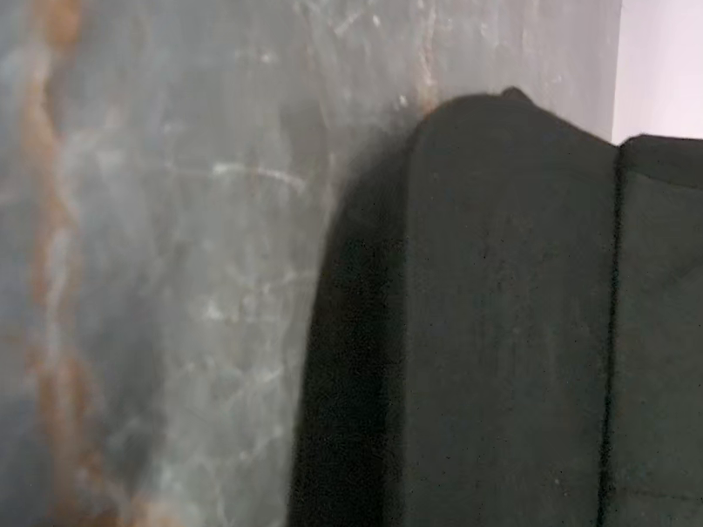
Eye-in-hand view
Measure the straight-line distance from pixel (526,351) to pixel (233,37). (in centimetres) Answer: 8.2
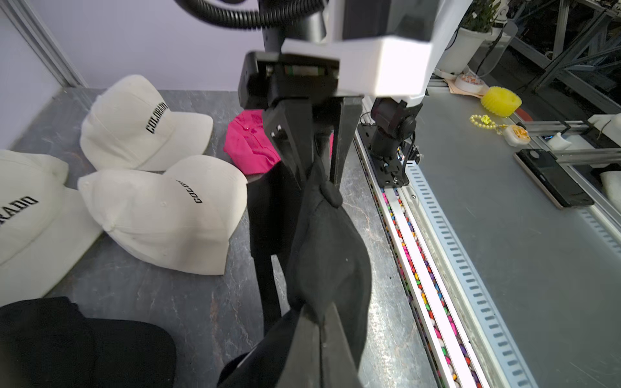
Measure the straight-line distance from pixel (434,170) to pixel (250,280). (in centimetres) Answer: 46.4
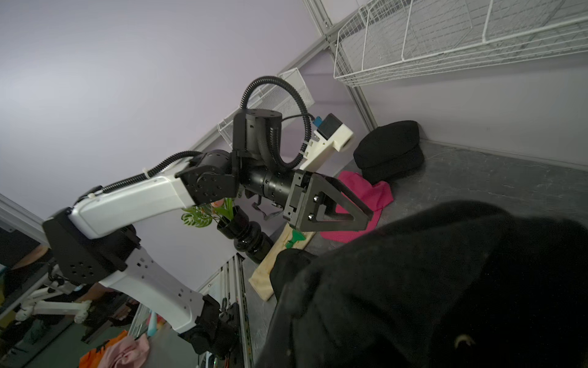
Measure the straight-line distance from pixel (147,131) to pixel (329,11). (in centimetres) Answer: 65.8
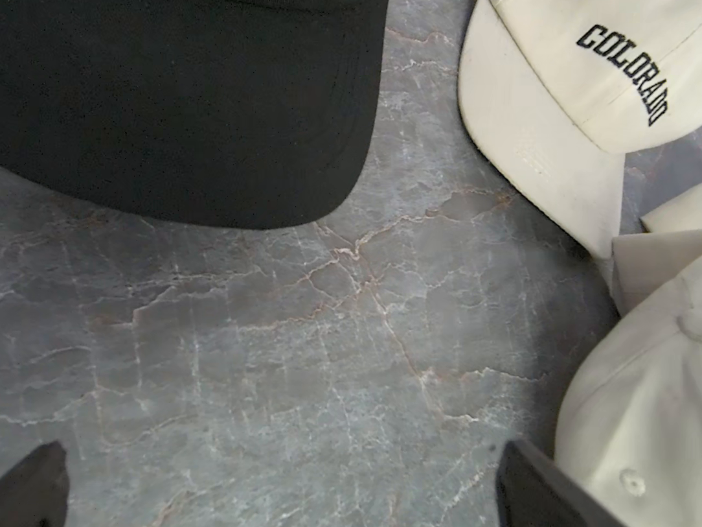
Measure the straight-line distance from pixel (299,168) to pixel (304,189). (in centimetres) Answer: 0.8
